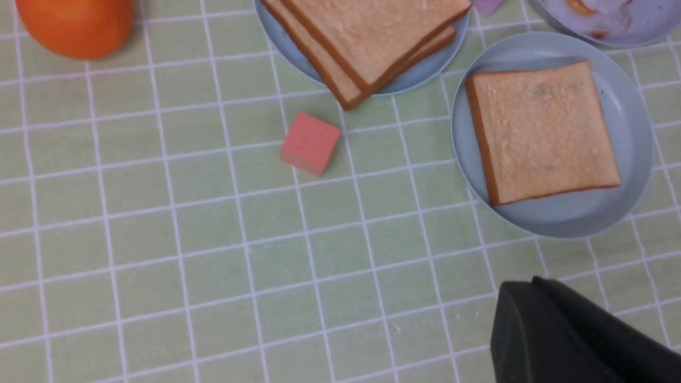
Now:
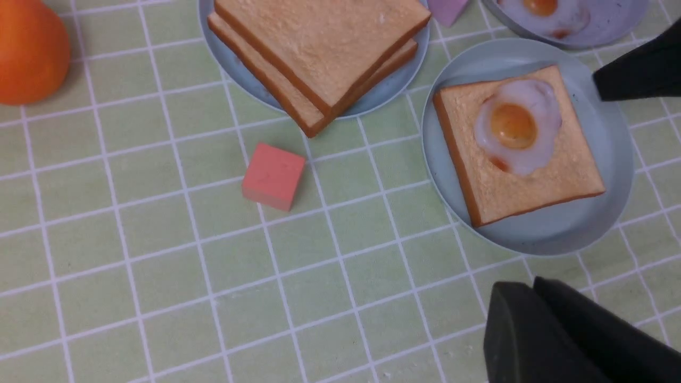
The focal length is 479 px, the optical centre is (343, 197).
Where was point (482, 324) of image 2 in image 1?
[490, 294]
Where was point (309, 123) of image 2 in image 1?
[347, 98]
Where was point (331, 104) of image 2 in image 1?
[369, 82]
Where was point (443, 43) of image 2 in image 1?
[481, 31]
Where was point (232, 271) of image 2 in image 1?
[265, 225]
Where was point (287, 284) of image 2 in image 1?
[313, 240]
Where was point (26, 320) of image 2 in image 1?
[81, 250]
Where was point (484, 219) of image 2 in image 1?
[502, 199]
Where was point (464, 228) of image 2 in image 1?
[482, 206]
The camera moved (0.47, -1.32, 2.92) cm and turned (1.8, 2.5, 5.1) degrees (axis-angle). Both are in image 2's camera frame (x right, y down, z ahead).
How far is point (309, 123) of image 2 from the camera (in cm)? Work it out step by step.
Same point in image 1: (347, 98)
Lens distortion: small
With the camera's turn undone = (347, 98) rotated by (-1.8, -2.5, -5.1) degrees = (318, 114)
Parallax in x = 318 - 309 = 9 px, too small to triangulate
Depth ≈ 34.2 cm
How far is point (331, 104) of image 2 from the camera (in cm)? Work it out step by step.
Same point in image 1: (369, 82)
Lens distortion: small
With the camera's turn undone = (369, 82) rotated by (-1.8, -2.5, -5.1) degrees = (338, 97)
Parallax in x = 338 - 331 = 7 px, too small to triangulate
Depth ≈ 33.2 cm
